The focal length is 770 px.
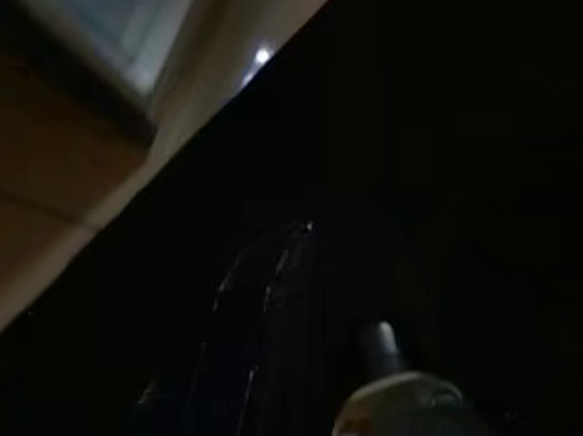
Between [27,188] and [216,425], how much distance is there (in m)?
0.593

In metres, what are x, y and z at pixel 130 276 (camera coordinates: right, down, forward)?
(-0.123, 0.044, 0.623)

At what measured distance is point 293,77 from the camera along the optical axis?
63.7cm

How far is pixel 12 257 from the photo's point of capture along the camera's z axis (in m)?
0.627

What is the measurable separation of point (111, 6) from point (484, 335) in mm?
371

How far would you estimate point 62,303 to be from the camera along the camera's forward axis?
62.3 centimetres

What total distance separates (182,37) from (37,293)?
0.227 meters

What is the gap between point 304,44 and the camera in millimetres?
639

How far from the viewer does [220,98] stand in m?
0.634

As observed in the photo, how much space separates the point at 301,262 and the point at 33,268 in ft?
1.867

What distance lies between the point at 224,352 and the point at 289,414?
0.038 feet

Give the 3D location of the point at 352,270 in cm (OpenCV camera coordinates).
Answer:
(5.0, 4.2, 62.0)

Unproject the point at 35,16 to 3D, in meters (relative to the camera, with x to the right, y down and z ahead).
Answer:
(-0.109, -0.087, 0.339)

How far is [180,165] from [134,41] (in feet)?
0.399

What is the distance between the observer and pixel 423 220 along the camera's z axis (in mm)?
624

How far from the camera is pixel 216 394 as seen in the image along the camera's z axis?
7.5cm

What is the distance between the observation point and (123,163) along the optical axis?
63.0 cm

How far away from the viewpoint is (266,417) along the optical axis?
7.7 cm
